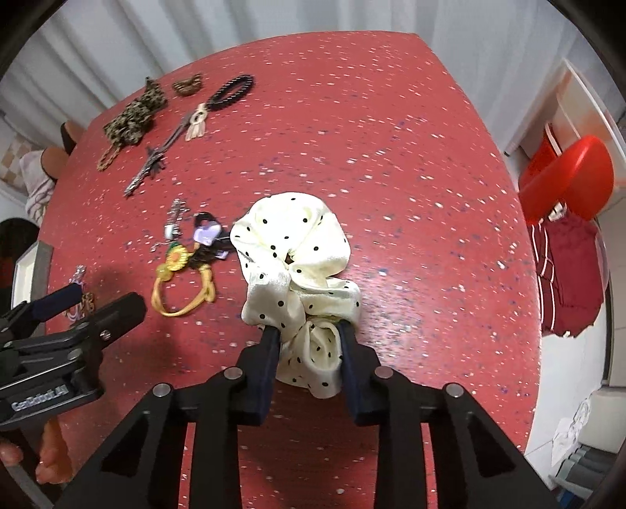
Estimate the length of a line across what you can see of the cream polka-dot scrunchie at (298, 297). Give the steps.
Real span ~ 5.6 cm
Edge pixels: (244, 304), (358, 288)
Span in pixels = sqrt((358 - 244)**2 + (304 - 288)**2) = 115 px
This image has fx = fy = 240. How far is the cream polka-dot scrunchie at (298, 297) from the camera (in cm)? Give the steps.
Distance from the camera = focal length * real span / span in pixels = 240 * 5.6 / 115 = 11.7 cm
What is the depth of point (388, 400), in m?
0.064
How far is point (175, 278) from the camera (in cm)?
16.3
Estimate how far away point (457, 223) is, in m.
0.143
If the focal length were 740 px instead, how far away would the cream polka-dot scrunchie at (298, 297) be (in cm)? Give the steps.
Distance from the camera = focal length * real span / span in pixels = 740 * 5.6 / 115 = 36.0 cm
